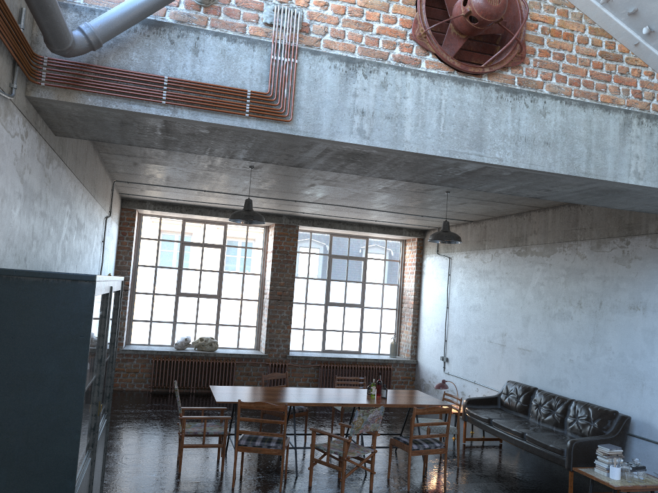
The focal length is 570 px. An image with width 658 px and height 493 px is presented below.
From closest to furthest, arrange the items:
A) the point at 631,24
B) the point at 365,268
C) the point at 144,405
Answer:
the point at 631,24 → the point at 144,405 → the point at 365,268

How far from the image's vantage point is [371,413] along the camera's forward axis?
651 cm

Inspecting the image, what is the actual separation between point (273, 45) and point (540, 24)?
8.02 feet

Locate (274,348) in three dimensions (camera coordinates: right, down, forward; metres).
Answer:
(-1.19, 2.24, 12.46)

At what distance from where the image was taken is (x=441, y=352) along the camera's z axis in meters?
12.2

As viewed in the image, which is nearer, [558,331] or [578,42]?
[578,42]

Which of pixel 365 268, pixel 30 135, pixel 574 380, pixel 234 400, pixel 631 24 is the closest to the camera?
pixel 30 135

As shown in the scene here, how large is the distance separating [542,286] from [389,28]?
5.95 m

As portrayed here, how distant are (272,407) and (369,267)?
782 cm

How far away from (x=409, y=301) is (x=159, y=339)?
5.83 meters

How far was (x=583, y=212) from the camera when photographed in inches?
331

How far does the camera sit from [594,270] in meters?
8.08

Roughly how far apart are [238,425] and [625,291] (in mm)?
5244

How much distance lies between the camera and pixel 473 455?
852cm

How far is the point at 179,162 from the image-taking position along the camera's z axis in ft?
25.5

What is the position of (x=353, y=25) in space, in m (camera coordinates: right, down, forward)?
(0.19, -1.74, 4.49)

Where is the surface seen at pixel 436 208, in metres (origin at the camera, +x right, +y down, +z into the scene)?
(1.93, -0.67, 10.20)

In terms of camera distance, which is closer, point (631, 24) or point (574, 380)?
point (631, 24)

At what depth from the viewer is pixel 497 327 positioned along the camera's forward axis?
33.8 ft

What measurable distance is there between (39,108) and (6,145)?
696 millimetres

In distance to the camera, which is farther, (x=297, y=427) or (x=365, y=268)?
(x=365, y=268)

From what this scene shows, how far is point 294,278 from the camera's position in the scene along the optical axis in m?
12.7

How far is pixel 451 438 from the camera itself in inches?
374
